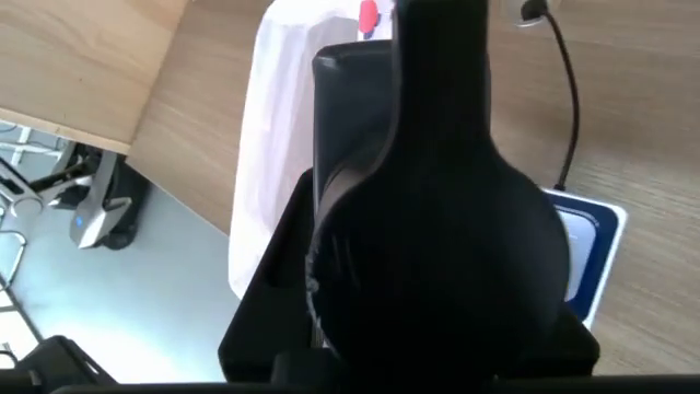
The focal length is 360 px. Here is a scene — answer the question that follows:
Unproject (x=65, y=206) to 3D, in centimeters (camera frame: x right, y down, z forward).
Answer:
(-144.2, 5.0, 179.8)

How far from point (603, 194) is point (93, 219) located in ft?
6.383

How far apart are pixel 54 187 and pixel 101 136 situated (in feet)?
4.730

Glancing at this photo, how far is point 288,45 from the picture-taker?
0.381 m

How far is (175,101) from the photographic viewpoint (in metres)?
0.630

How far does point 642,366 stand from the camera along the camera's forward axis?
28.2cm

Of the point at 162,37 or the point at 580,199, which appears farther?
the point at 162,37

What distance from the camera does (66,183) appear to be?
1721 millimetres

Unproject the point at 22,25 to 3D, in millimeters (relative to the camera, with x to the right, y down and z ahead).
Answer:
(-463, -241, 504)

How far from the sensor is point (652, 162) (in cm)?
30.1

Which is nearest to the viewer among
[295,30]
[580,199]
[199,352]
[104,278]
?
[580,199]

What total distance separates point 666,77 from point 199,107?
23.52 inches

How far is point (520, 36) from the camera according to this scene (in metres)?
0.372

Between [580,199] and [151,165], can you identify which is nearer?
[580,199]

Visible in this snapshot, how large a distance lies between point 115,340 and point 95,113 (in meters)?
1.682

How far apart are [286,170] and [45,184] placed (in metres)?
1.884

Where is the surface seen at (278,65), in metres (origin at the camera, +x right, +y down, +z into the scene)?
(-0.075, -0.139, 0.377)

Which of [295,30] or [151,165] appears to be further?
[151,165]

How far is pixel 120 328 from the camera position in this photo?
5.980ft

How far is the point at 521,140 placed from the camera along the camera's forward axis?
353 millimetres

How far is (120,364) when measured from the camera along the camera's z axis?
5.815 ft

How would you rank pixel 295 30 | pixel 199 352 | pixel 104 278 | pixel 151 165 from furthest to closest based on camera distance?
pixel 104 278 > pixel 199 352 > pixel 151 165 > pixel 295 30

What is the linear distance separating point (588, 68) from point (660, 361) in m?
0.256
